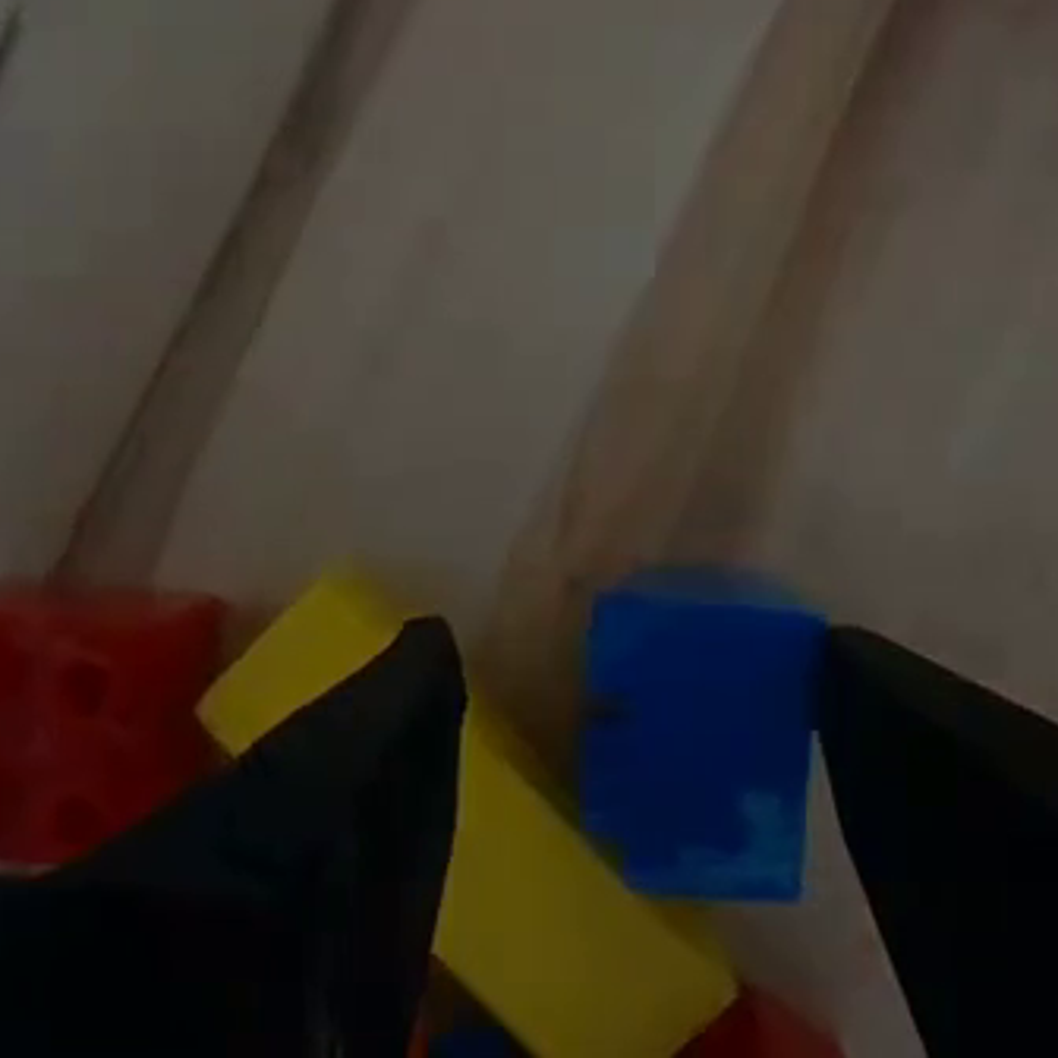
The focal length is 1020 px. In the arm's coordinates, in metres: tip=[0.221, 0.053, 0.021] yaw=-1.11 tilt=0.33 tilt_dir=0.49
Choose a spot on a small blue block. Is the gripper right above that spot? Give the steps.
Small blue block: pixel (703, 750)
Spot straight below the gripper: (655, 678)
Error right in the picture: about 0.005 m
Error up in the picture: about -0.008 m
Picture right, in the arm's axes = (cos(yaw), sin(yaw)) = (cos(-1.11), sin(-1.11)) = (0.445, -0.896)
Picture up, in the arm's axes = (-sin(yaw), cos(yaw)) = (0.896, 0.445)
Move = error right * picture right + error up * picture up = 0.005 * (0.445, -0.896) + (-0.008) * (0.896, 0.445) = (-0.005, -0.008) m
Goal = tip + move = (0.221, 0.053) + (-0.005, -0.008) = (0.216, 0.045) m
Distance to move = sqrt((-0.005)^2 + (-0.008)^2) = 0.009 m
Lined up (within 0.02 m)? 0.009 < 0.02, so yes
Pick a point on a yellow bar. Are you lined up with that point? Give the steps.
Yellow bar: pixel (492, 867)
Spot straight below the gripper: (655, 678)
Error right in the picture: about -0.018 m
Error up in the picture: about -0.023 m
Picture right, in the arm's axes = (cos(yaw), sin(yaw)) = (cos(-1.11), sin(-1.11)) = (0.445, -0.896)
Picture up, in the arm's axes = (-sin(yaw), cos(yaw)) = (0.896, 0.445)
Move = error right * picture right + error up * picture up = -0.018 * (0.445, -0.896) + (-0.023) * (0.896, 0.445) = (-0.029, 0.006) m
Goal = tip + move = (0.221, 0.053) + (-0.029, 0.006) = (0.192, 0.059) m
Distance to move = sqrt((-0.029)^2 + 0.006^2) = 0.030 m
Lined up (within 0.02 m)? 0.030 >= 0.02, so no
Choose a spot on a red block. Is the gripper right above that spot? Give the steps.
Red block: pixel (51, 719)
Spot straight below the gripper: (655, 678)
Error right in the picture: about -0.072 m
Error up in the picture: about -0.008 m
Picture right, in the arm's axes = (cos(yaw), sin(yaw)) = (cos(-1.11), sin(-1.11)) = (0.445, -0.896)
Picture up, in the arm's axes = (-sin(yaw), cos(yaw)) = (0.896, 0.445)
Move = error right * picture right + error up * picture up = -0.072 * (0.445, -0.896) + (-0.008) * (0.896, 0.445) = (-0.039, 0.061) m
Goal = tip + move = (0.221, 0.053) + (-0.039, 0.061) = (0.182, 0.114) m
Distance to move = sqrt((-0.039)^2 + 0.061^2) = 0.072 m
Lined up (within 0.02 m)? 0.072 >= 0.02, so no
